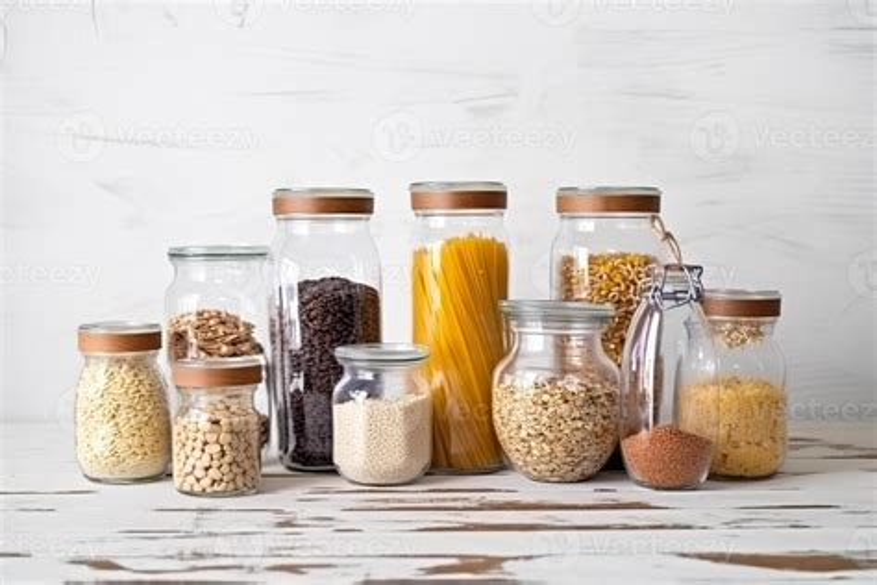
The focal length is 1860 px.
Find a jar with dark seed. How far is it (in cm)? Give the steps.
Pixel: (319, 310)
Edge pixels: (300, 469), (330, 187)
Apparent size = sqrt((330 - 300)**2 + (469 - 187)**2) = 284 px
Real size ~ 27.7 cm
Distance = focal length * real size / apparent size = 1860 * 27.7 / 284 = 181.4 cm
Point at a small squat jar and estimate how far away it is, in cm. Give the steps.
Pixel: (744, 385)
Edge pixels: (742, 291), (746, 478)
Apparent size = sqrt((746 - 742)**2 + (478 - 291)**2) = 187 px
Real size ~ 18.0 cm
Distance = focal length * real size / apparent size = 1860 * 18.0 / 187 = 179.0 cm
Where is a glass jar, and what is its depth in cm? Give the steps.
Pixel: (459, 313)
Edge pixels: (456, 184), (463, 469)
Apparent size = sqrt((463 - 456)**2 + (469 - 184)**2) = 285 px
Real size ~ 27.8 cm
Distance = focal length * real size / apparent size = 1860 * 27.8 / 285 = 181.4 cm
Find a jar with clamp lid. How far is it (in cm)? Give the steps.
Pixel: (668, 384)
Edge pixels: (665, 487), (672, 265)
Apparent size = sqrt((672 - 665)**2 + (487 - 265)**2) = 222 px
Real size ~ 20.9 cm
Distance = focal length * real size / apparent size = 1860 * 20.9 / 222 = 175.1 cm
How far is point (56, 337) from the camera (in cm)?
211.1
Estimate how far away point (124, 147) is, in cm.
208.8
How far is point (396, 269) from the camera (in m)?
2.103
